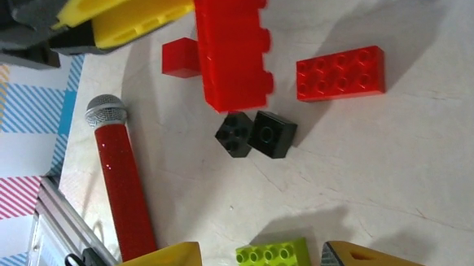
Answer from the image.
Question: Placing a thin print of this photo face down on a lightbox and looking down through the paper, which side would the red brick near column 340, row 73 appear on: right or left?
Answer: Left.

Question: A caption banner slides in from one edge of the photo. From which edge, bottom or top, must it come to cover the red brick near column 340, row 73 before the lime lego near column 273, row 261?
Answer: Top.

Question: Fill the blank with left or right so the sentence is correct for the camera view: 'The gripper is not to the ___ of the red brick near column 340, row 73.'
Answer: Right.

